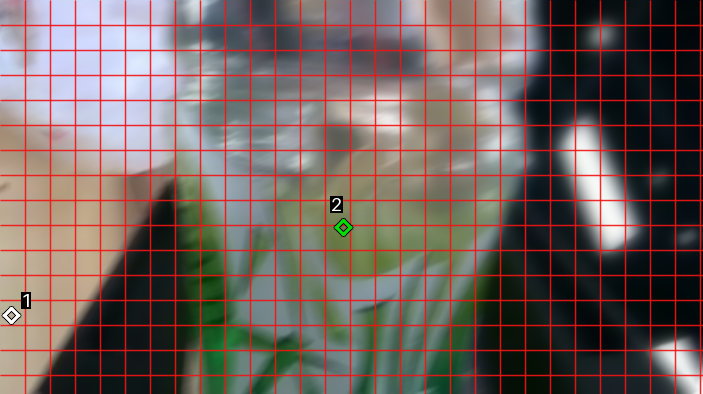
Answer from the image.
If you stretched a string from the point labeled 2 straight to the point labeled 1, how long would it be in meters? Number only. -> 0.229
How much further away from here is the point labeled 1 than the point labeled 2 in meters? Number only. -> 0.159
